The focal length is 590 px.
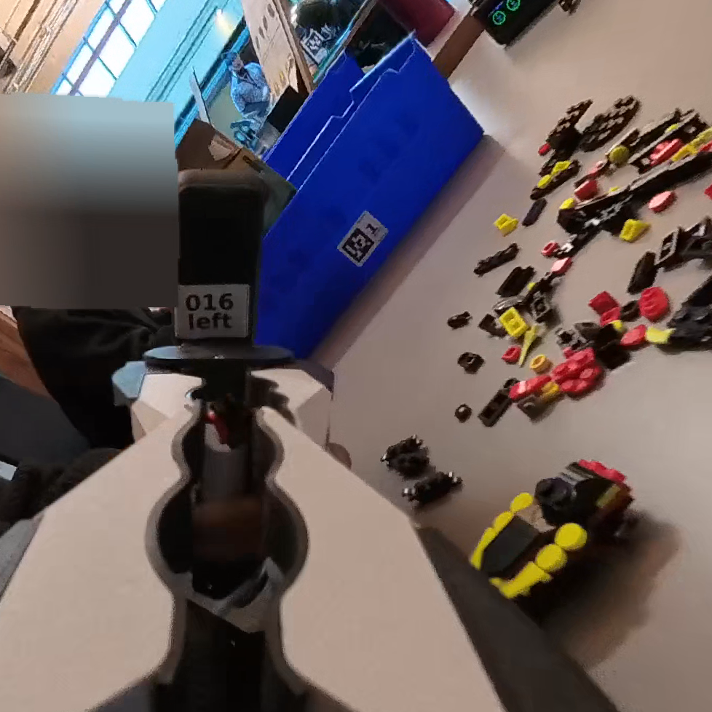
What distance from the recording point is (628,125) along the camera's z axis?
15.04 inches

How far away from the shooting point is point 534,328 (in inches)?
11.82

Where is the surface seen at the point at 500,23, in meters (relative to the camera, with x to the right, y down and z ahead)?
(0.127, -0.322, 0.722)

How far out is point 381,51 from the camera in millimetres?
4378

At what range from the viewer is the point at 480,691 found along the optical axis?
2.64 inches

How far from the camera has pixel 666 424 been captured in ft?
0.695

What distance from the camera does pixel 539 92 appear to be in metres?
0.541

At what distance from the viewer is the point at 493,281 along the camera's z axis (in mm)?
381

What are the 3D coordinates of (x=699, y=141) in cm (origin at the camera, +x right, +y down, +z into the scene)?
(13.5, -8.2, 30.6)

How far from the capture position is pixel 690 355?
8.89 inches

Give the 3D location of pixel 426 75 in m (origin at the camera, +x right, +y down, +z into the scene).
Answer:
(0.043, -0.217, 0.555)

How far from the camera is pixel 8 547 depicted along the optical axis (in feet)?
0.248
